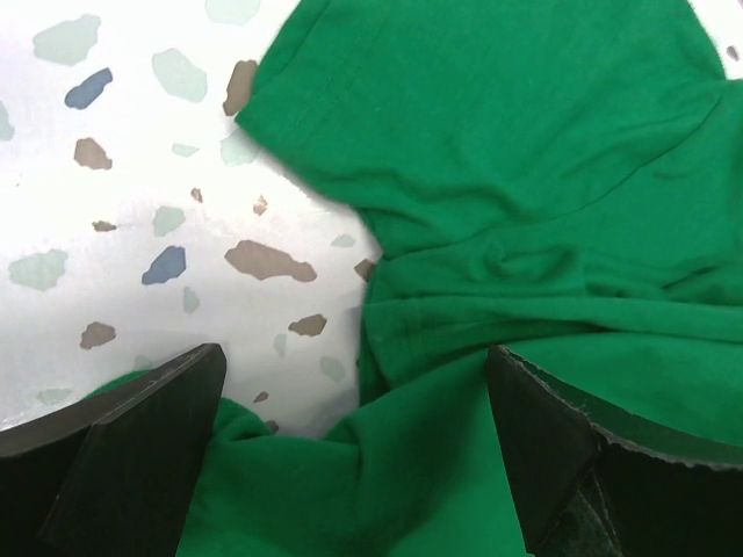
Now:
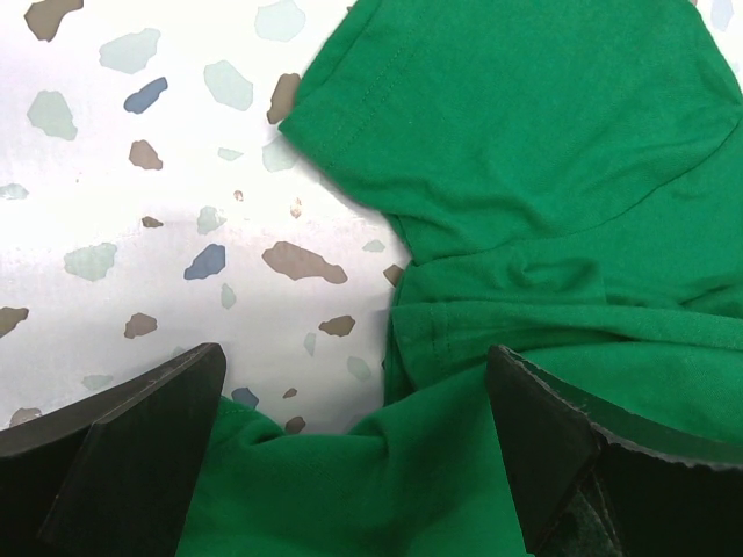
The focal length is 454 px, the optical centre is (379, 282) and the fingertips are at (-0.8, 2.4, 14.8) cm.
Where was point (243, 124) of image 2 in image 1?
[197, 117]
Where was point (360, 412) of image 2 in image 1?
[335, 413]
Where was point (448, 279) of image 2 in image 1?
[421, 273]
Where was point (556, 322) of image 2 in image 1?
[534, 314]
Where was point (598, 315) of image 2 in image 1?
[577, 307]
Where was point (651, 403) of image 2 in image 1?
[629, 392]
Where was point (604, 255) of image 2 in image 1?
[584, 241]
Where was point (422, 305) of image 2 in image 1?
[394, 302]
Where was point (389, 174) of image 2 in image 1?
[356, 165]
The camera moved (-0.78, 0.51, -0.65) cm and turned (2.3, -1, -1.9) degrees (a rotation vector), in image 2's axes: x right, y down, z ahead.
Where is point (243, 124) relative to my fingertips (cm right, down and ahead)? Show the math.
In image 1: (197, 117)
Lens distortion: small
Without the rotation = (197, 117) rotated by (-2.3, 1, 1.9) degrees = (214, 133)
Disparity in x = 214 - 243 = -29 px
Pixels from centre = 214 - 379 = -165 px
Depth = (focal length × move right - pixels from centre × move ahead) / disparity = (454 × (-0.78) - (-165) × (-0.65)) / (-29) = (-354.12 - 107.25) / (-29) = -461.37 / (-29) = 15.9 cm
Right of the camera = (x - centre x) × depth / focal length = (243 - 379) × 15.9 / 454 = -4.8 cm
Down from the camera = (y - centre y) × depth / focal length = (124 - 282) × 15.9 / 454 = -5.5 cm
From the fingertips = (right, down, depth) - fingertips = (-4.8, -5.5, 15.9) - (-0.8, 2.4, 14.8) = (-4.0, -7.9, 1.1) cm
Between the fingers? no
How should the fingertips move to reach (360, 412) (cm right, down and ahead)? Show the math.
In image 1: (335, 413)
Lens distortion: small
Without the rotation = (335, 413) rotated by (-2.3, 1, 1.9) degrees = (338, 431)
Disparity in x = 338 - 360 = -22 px
Pixels from centre = 338 - 379 = -41 px
Depth = (focal length × move right - pixels from centre × move ahead) / disparity = (454 × (-0.78) - (-41) × (-0.65)) / (-22) = (-354.12 - 26.65) / (-22) = -380.77 / (-22) = 17.3 cm
Right of the camera = (x - centre x) × depth / focal length = (360 - 379) × 17.3 / 454 = -0.7 cm
Down from the camera = (y - centre y) × depth / focal length = (412 - 282) × 17.3 / 454 = 5.0 cm
From the fingertips = (right, down, depth) - fingertips = (-0.7, 5.0, 17.3) - (-0.8, 2.4, 14.8) = (0.1, 2.6, 2.5) cm
Between the fingers? no
